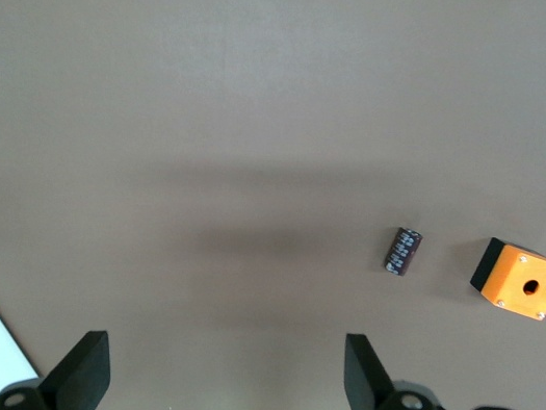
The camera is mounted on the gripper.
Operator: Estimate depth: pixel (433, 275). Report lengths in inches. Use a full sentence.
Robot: From the viewpoint of this photo, pixel (433, 275) is 23.2 inches away.
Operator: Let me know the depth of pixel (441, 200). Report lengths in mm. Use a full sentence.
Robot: From the viewpoint of this photo, pixel (441, 200) is 561 millimeters away.
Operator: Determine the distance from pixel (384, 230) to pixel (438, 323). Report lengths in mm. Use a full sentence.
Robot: A string stretched from pixel (384, 230) to pixel (438, 323) would measure 172 millimeters.
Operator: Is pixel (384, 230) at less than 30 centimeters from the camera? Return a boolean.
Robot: False
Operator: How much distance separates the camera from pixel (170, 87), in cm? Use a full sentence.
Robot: The depth of pixel (170, 87) is 51.1 centimeters.
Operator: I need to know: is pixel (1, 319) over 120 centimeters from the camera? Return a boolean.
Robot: False
